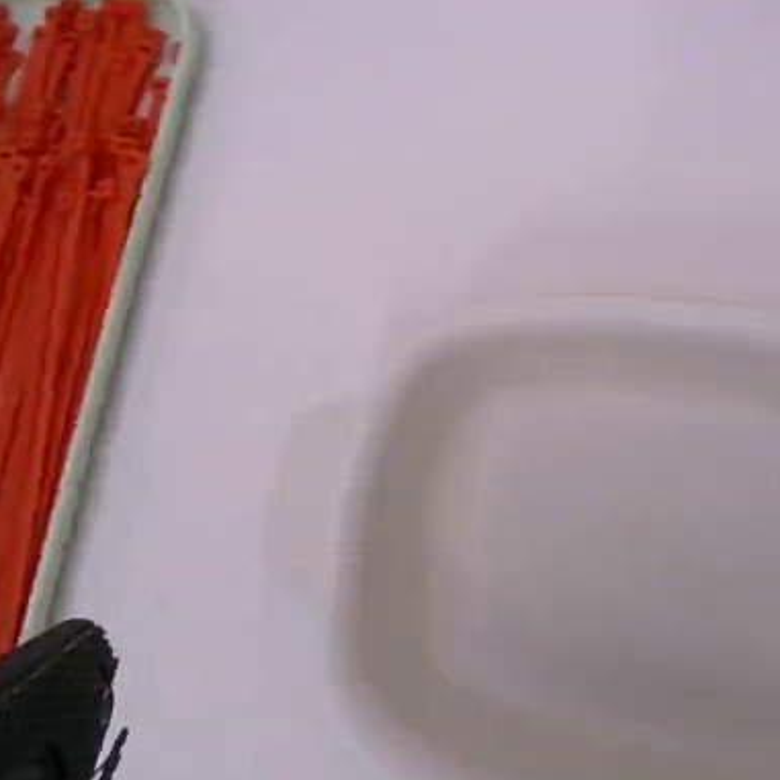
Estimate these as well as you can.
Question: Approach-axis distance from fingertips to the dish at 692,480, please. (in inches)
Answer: approx. 5.8in

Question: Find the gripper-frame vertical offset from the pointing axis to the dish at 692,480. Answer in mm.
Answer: 72mm down

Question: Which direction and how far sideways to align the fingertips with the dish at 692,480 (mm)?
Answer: 64mm right

